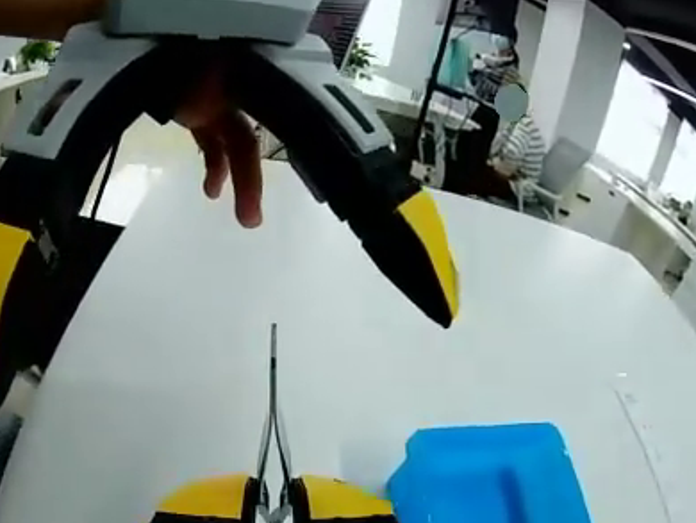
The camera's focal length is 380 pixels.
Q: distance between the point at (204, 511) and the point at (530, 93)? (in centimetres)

about 471.4 centimetres

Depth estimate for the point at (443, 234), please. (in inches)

about 5.6 inches

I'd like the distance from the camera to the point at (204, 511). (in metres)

about 0.071 metres

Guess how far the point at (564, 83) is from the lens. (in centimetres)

about 320.5 centimetres

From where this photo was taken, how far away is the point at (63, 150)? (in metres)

about 0.079 metres

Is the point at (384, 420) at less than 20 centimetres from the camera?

no

